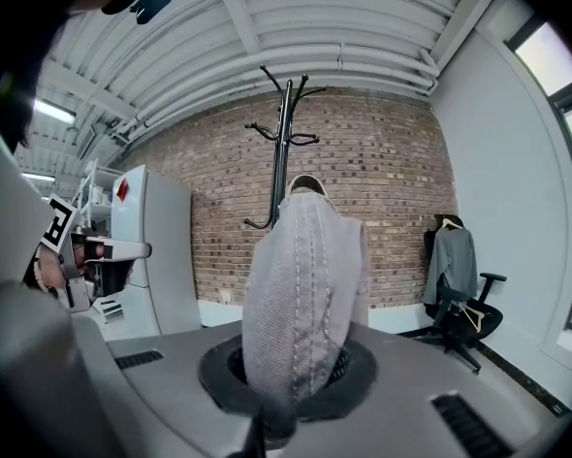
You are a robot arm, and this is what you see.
Locate a stand with one point.
=> column 283, row 145
